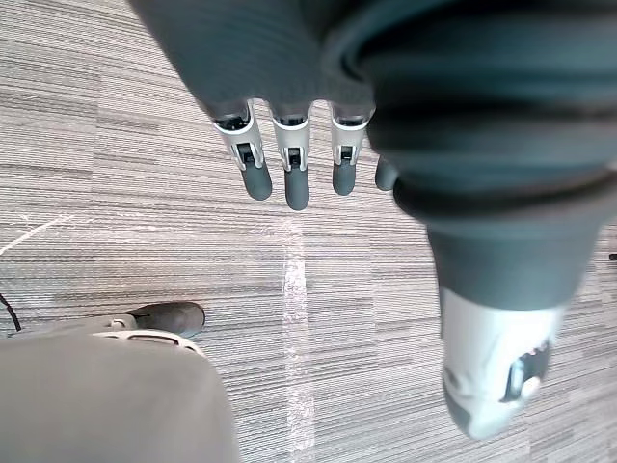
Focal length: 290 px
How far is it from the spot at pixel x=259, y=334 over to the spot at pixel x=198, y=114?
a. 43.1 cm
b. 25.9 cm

a

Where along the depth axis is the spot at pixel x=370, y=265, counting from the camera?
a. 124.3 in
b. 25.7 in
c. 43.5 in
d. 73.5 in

b

